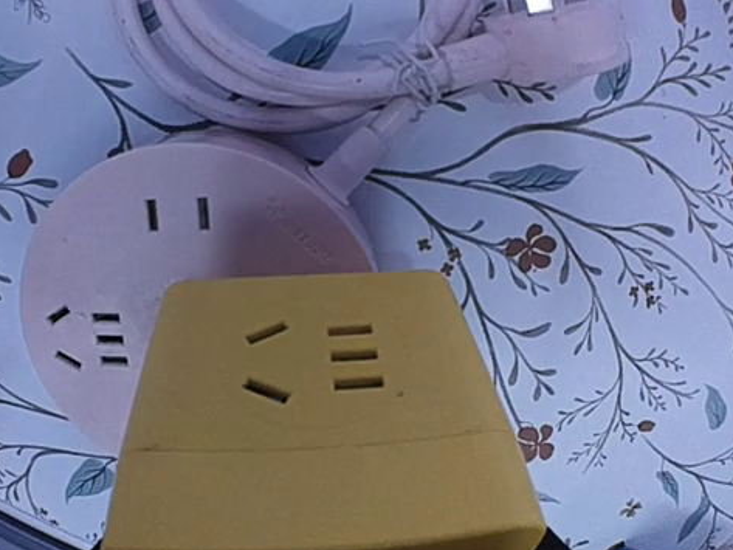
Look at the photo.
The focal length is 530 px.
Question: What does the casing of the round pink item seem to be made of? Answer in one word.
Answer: Plastic

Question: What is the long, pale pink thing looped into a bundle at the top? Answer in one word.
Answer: Cable

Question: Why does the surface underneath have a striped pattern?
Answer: The surface isn't striped; it has a pattern of branches, leaves and flowers.

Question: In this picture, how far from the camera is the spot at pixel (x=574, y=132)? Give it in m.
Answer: About 0.147 meters.

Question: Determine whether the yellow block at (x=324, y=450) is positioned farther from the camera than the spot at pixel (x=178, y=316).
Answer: No.

